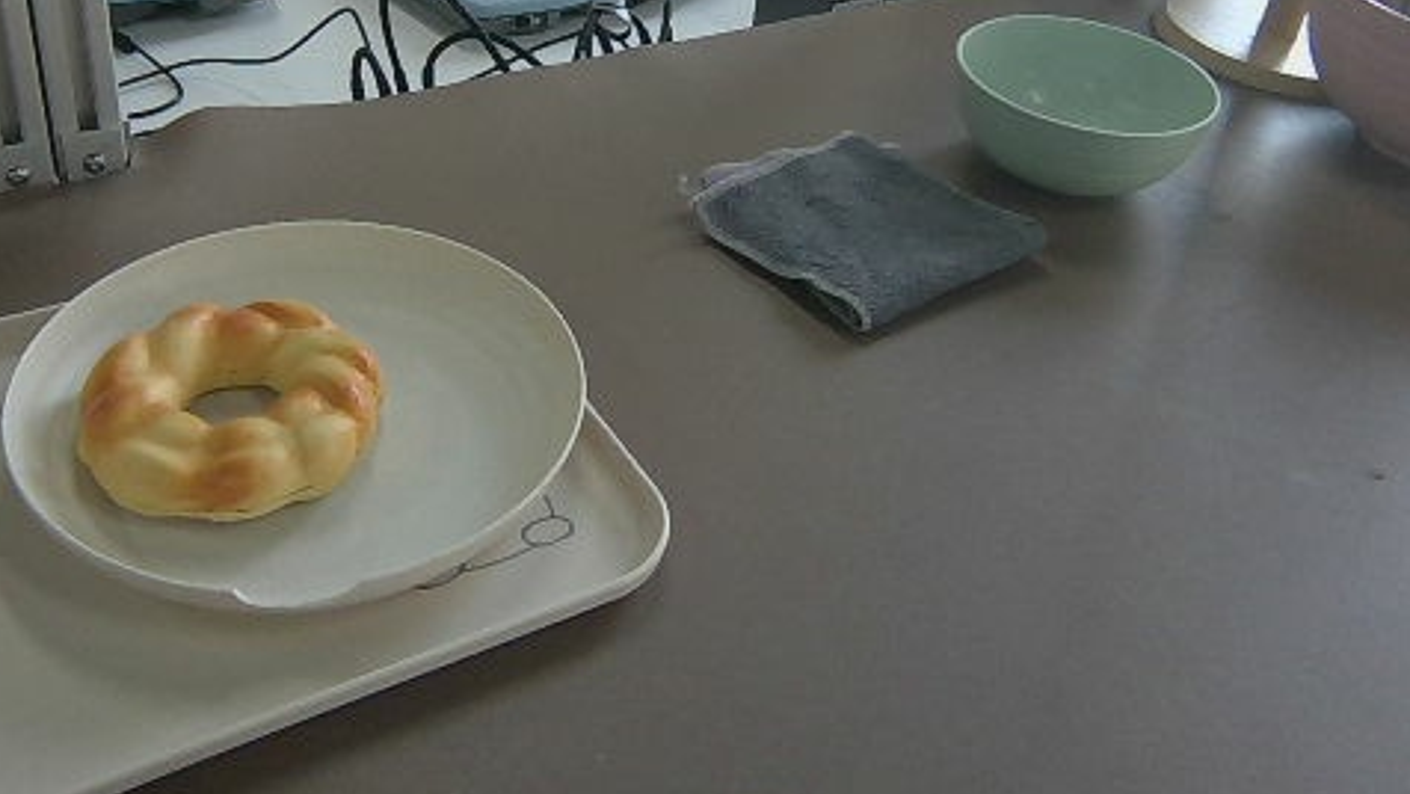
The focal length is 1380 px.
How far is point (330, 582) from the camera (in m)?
0.445
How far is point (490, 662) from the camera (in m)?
0.433
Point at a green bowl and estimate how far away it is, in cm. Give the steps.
Position in the image: (1067, 134)
Edge pixels: (961, 105), (1218, 105)
Span in pixels = 1218 - 961 = 257 px
Physical span ≈ 13.5 cm
Distance from the camera = focal length × physical span / span in pixels = 1380 × 13.5 / 257 = 72.5 cm
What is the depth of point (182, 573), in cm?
43.9
